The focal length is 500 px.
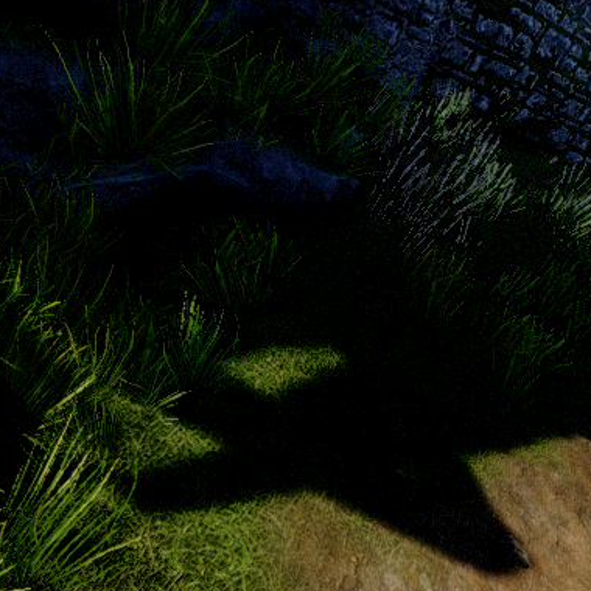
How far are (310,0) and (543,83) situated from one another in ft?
32.4

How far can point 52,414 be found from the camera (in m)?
2.87

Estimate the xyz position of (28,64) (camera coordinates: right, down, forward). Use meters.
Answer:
(-1.82, -1.63, 3.62)

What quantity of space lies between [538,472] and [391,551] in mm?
1762

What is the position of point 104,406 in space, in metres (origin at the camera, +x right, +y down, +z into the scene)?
(-1.01, 0.59, 2.91)

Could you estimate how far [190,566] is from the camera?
8.79 ft

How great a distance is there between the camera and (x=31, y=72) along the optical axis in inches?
144

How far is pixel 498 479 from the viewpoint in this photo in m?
3.87

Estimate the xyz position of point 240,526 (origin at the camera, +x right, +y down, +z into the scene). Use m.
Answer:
(-0.28, 1.27, 2.93)

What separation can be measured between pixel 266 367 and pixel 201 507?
107 centimetres

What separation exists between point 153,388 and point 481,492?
2.50 m

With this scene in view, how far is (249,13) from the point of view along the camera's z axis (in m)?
5.13

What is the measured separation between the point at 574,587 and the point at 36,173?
4.85 metres

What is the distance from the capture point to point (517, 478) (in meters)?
3.96

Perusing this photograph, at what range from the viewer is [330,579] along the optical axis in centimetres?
289

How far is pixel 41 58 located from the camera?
3.64m

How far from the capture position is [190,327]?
3410mm

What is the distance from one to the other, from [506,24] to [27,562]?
1356 cm
